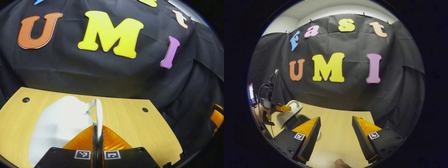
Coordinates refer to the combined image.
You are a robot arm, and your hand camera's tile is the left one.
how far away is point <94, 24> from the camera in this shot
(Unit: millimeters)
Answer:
around 370 millimeters
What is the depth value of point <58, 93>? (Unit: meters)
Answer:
around 0.522 meters
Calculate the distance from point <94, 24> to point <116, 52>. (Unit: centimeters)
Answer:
around 22.5 centimeters
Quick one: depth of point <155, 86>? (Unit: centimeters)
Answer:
around 66.9 centimeters
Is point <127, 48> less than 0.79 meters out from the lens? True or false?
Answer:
true
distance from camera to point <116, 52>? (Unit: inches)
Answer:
around 19.0 inches
